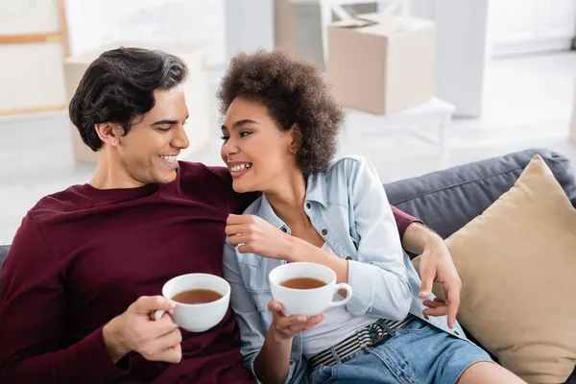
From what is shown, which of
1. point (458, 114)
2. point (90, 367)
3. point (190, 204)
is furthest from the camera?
point (458, 114)

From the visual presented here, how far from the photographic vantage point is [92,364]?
4.25 ft

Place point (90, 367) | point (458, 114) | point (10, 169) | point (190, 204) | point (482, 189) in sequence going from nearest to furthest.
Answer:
point (90, 367) < point (190, 204) < point (482, 189) < point (10, 169) < point (458, 114)

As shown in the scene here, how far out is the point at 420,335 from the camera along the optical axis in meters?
1.58

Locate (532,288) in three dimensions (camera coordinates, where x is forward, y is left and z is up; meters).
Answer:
(1.73, -0.57, -0.22)

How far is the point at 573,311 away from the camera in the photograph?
5.61ft

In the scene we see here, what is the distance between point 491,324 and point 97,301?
905 millimetres

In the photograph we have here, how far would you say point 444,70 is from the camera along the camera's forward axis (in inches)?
187

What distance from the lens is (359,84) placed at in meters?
3.56

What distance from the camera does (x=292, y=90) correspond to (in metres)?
1.61

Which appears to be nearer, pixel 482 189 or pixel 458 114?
pixel 482 189

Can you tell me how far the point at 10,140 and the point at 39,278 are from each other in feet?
11.3

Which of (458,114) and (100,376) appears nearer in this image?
(100,376)

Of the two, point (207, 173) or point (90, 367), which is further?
point (207, 173)

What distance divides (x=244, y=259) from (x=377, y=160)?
265cm

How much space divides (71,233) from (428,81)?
2.65 meters

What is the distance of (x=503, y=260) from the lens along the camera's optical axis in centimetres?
176

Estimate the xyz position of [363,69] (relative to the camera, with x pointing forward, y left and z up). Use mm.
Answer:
(3500, -355, 577)

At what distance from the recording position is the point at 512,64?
19.4 feet

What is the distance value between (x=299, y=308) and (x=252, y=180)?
0.44 meters

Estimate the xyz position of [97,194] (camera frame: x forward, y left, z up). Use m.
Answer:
(1.49, 0.38, 0.00)

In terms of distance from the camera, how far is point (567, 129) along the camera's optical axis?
4.48m

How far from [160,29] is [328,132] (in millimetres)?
4183
